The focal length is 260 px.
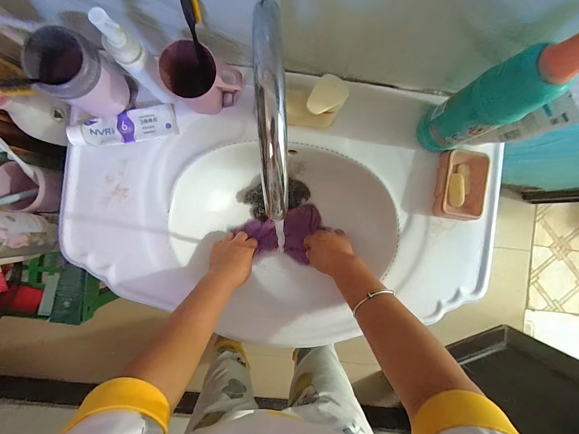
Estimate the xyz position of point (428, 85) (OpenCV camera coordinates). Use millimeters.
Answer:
(230, -219, 435)

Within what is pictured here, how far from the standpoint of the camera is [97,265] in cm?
45.8

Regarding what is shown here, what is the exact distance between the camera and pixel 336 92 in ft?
1.239

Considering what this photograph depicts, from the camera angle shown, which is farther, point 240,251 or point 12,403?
point 12,403

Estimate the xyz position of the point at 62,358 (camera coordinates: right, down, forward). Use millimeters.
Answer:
(-1210, 754, 1403)

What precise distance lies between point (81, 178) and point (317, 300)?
469 mm

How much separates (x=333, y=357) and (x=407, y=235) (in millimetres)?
404

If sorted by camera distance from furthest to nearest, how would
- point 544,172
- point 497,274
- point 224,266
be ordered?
point 497,274 → point 544,172 → point 224,266

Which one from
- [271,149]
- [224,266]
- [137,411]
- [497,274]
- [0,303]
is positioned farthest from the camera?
[497,274]

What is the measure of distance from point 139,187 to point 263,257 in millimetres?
271

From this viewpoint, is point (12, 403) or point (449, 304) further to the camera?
point (12, 403)

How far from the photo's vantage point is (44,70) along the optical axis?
0.359 metres

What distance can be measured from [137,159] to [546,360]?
4.908ft

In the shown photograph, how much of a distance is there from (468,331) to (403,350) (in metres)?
1.336

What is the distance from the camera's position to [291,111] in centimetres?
43.0

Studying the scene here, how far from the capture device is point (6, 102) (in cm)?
38.9

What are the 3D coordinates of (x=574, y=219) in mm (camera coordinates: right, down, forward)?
(1321, 13, 1219)

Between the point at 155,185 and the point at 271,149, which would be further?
the point at 155,185

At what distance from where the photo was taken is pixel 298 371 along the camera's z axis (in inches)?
27.37

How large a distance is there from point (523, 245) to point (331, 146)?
4.157 ft

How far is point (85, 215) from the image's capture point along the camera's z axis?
45.3cm

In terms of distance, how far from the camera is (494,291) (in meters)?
1.295

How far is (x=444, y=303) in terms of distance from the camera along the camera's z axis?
0.478m
